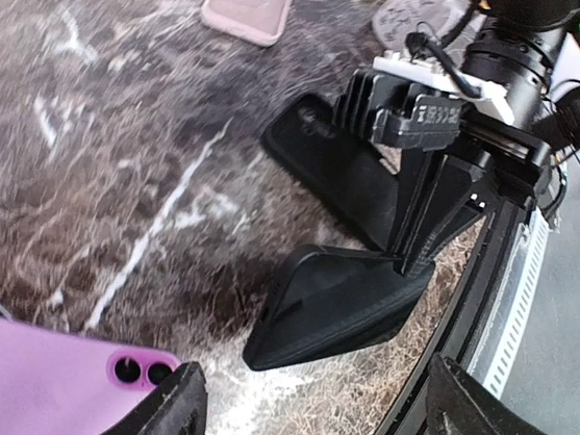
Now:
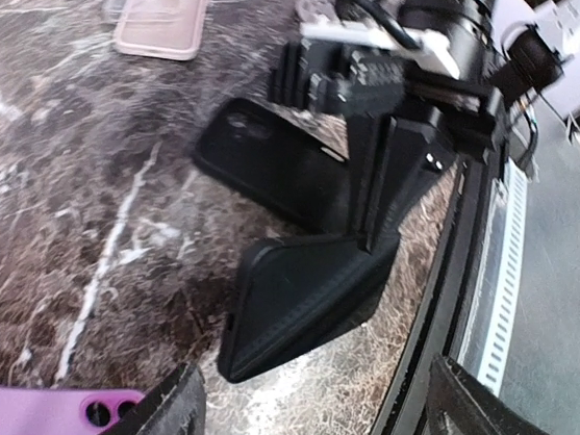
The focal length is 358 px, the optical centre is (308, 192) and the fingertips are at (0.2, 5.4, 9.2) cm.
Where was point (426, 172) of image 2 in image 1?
[469, 209]
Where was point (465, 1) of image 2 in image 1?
[530, 52]
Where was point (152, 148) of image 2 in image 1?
[225, 122]
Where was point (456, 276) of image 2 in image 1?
[473, 304]
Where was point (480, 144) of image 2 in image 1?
[523, 191]
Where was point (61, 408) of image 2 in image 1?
[88, 358]
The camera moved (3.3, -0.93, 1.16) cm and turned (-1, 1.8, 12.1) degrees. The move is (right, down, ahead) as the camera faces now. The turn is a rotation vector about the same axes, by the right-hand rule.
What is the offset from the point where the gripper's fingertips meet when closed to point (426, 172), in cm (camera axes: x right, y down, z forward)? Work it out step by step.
Same point in image 1: (469, 209)
Lens distortion: too large to triangulate
Depth ≈ 18.5 cm
Right of the camera ≈ 6.3 cm
Down from the camera ≈ -1.1 cm
Offset = (right, down, depth) − fingertips = (6.3, -1.1, 18.5) − (0.2, 5.4, 9.2) = (6.1, -6.5, 9.3) cm
Would closing now pinch that exact spot? no
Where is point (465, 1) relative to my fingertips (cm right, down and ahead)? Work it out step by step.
Same point in image 1: (530, 52)
Lens distortion: too large to triangulate
Depth ≈ 16.5 cm
Right of the camera ≈ 8.7 cm
Down from the camera ≈ -10.5 cm
Offset = (right, down, depth) − fingertips = (8.7, -10.5, 16.5) − (0.2, 5.4, 9.2) = (8.5, -15.9, 7.3) cm
Would closing now pinch that exact spot? no
